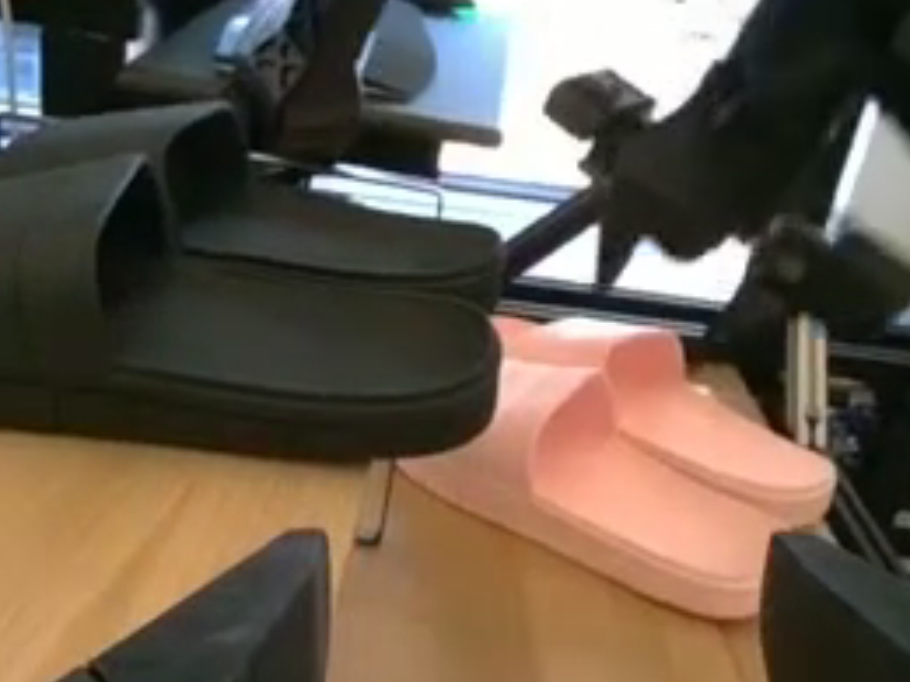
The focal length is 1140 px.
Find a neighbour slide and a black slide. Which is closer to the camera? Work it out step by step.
Neighbour slide: at (712, 445), depth ≈ 64.5 cm
Black slide: at (253, 222), depth ≈ 44.0 cm
Comparison: 44.0 < 64.5
Closer to the camera: black slide
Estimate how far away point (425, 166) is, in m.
1.07
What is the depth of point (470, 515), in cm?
61.0
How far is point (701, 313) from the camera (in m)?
0.85
